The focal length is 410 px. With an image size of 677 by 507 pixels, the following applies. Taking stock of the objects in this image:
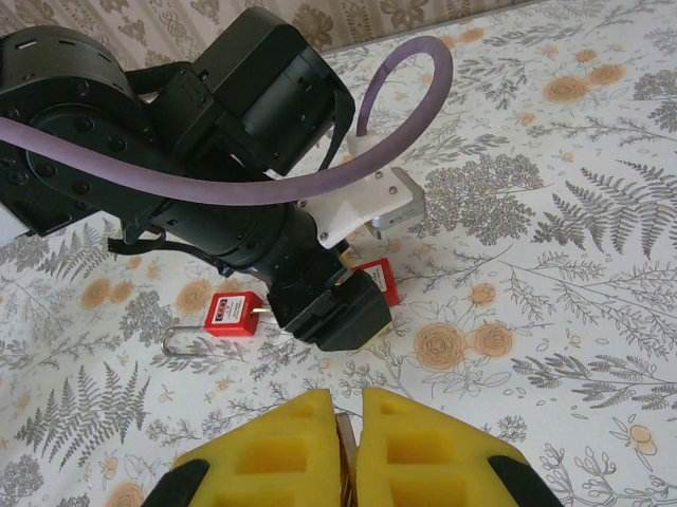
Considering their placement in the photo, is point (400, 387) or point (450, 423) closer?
point (450, 423)

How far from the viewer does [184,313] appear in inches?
16.93

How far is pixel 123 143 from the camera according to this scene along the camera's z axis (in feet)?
0.541

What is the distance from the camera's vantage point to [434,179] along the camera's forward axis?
41.9cm

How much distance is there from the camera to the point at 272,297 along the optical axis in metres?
0.285

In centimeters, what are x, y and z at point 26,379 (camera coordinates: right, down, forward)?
(-34.9, 14.0, 45.3)

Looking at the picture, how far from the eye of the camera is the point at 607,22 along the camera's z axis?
1.504 feet

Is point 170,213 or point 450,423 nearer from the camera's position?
point 450,423

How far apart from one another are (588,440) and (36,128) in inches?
13.27

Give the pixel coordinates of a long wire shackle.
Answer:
(175,338)

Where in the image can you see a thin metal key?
(346, 457)

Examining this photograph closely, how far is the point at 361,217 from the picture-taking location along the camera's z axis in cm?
26.5

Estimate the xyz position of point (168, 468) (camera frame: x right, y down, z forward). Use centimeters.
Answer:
(-14.6, 18.2, 34.5)

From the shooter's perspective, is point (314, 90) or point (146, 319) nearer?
point (314, 90)

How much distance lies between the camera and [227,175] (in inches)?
8.77

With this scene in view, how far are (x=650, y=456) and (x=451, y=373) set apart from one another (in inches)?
5.01

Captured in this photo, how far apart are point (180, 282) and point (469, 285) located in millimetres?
306

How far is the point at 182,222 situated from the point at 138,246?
0.133ft

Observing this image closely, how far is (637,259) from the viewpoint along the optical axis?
0.313m
